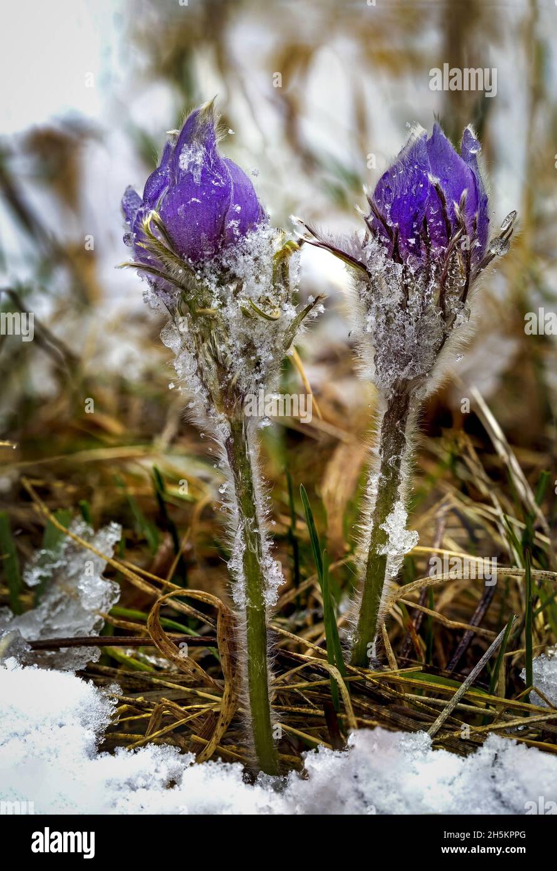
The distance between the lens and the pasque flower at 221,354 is 0.17 m.
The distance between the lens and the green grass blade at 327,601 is 0.19 m.
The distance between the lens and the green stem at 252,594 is 0.18 m.
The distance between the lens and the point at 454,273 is 0.18 m.
